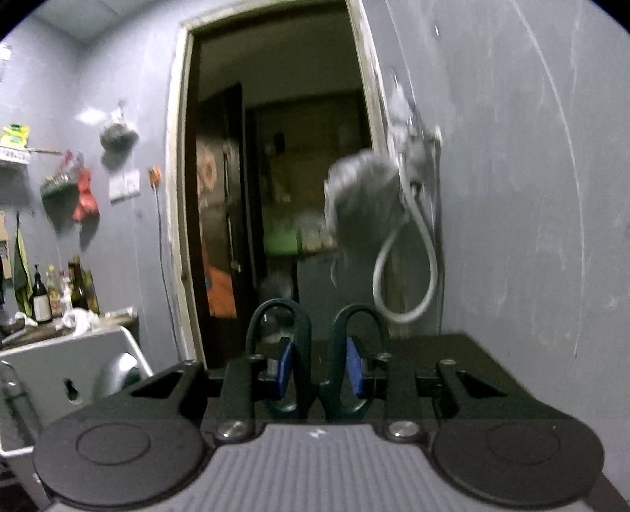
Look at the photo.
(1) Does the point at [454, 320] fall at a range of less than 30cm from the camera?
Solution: no
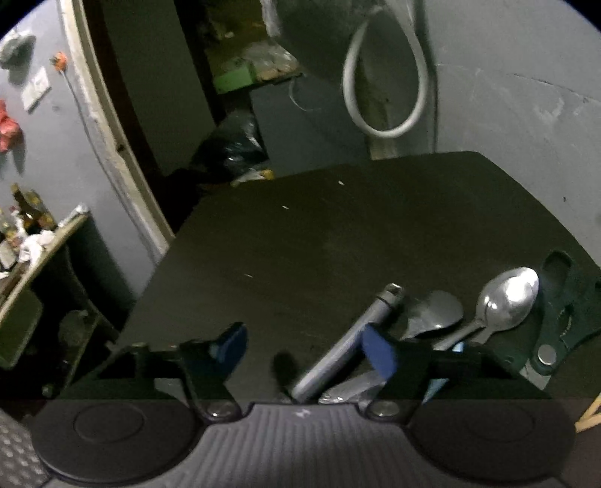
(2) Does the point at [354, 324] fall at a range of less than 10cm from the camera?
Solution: no
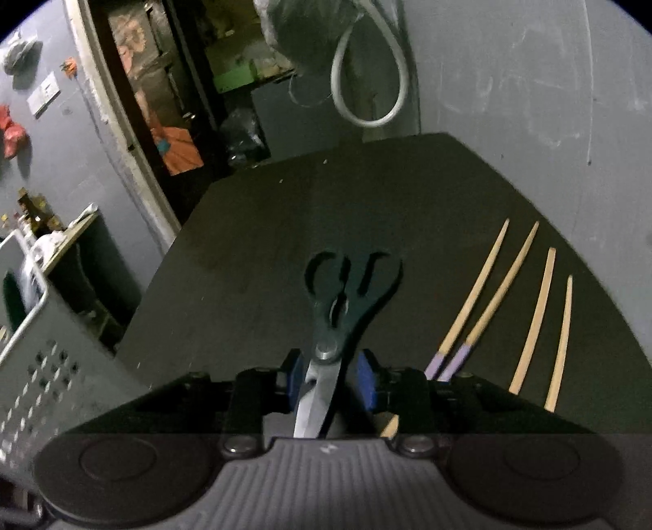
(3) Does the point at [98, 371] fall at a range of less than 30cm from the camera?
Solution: yes
